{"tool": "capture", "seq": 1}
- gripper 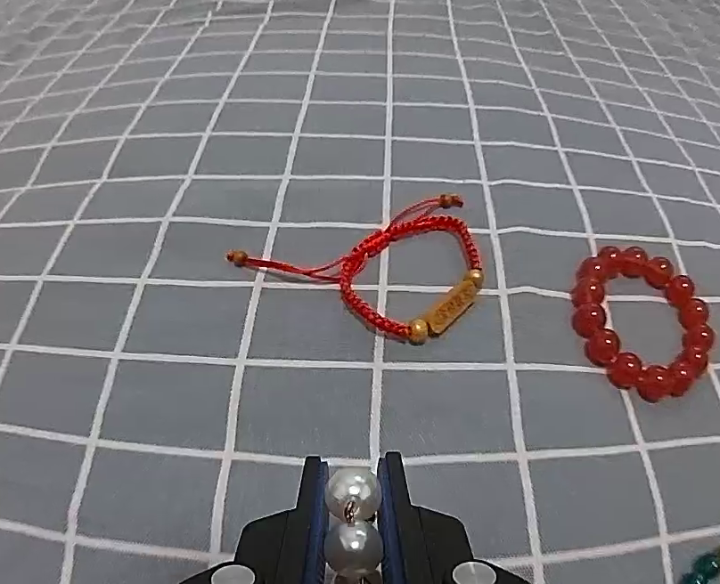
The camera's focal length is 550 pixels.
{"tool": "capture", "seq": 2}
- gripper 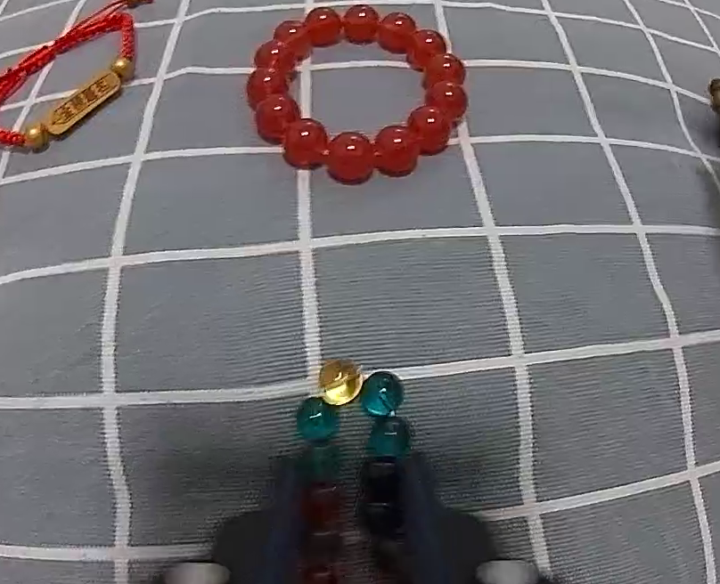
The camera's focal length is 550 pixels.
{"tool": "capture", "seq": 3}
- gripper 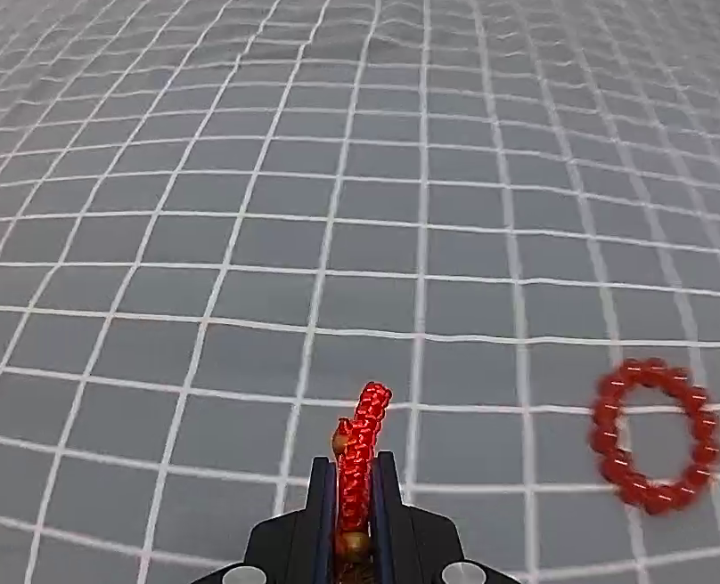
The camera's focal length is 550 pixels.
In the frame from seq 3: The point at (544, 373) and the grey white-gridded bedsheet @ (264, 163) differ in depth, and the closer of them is the point at (544, 373).
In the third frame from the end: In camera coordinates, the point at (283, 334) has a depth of 8.0 inches.
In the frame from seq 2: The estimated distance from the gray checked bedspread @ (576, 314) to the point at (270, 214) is 3.3 inches.
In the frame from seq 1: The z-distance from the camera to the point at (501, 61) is 14.5 inches.
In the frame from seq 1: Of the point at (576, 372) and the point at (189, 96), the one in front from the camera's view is the point at (576, 372).
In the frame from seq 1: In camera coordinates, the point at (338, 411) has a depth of 7.2 inches.
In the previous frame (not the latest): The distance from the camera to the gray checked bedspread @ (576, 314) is 5.4 inches.
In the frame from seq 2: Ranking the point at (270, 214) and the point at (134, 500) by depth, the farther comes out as the point at (270, 214).
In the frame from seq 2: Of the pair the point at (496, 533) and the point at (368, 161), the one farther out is the point at (368, 161).
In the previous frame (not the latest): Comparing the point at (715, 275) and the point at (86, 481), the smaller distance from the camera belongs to the point at (86, 481).
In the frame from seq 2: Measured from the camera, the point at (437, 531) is 3.3 inches away.
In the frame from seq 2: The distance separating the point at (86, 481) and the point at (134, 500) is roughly 0.5 inches.
